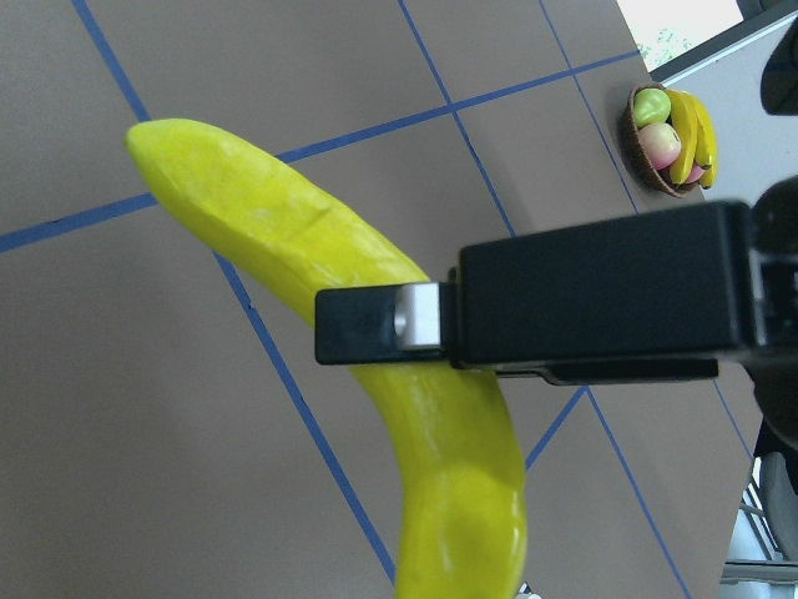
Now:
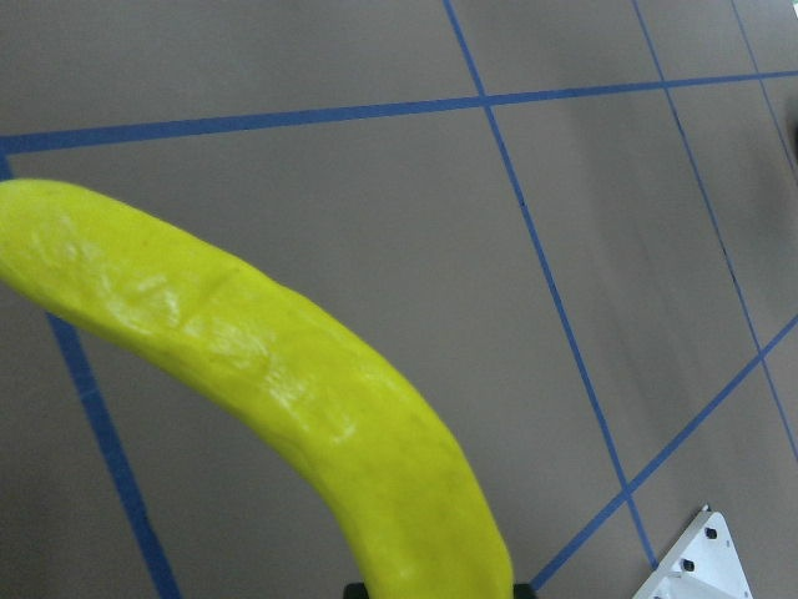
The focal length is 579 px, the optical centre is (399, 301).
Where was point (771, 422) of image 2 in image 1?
[601, 454]
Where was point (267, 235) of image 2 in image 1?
out of view
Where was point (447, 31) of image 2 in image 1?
[110, 112]
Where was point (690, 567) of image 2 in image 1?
out of view
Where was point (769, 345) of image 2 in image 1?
hidden
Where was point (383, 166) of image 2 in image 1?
[2, 324]
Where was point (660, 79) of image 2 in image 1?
[441, 103]
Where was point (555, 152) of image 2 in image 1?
hidden
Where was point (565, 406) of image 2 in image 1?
[325, 544]
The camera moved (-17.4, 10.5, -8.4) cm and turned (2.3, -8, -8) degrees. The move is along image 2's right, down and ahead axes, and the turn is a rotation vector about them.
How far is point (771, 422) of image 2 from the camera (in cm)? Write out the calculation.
Same point in image 1: (601, 454)
Lens distortion: small
Without the rotation = (601, 454) rotated by (-2.3, 8, 8) degrees = (673, 524)
Parallax in y = 524 - 422 = 102 px
Pixels from centre = 524 - 301 = 223 px
Depth = (focal length × move down - pixels from centre × move ahead) / parallax = (579 × 10.5 - 223 × (-8.4)) / 102 = (6079.5 - (-1873.2)) / 102 = 7952.7 / 102 = 78.0 cm
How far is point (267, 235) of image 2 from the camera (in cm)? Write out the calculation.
Same point in image 1: out of view, so can't triangulate
Depth ≈ 38.2 cm
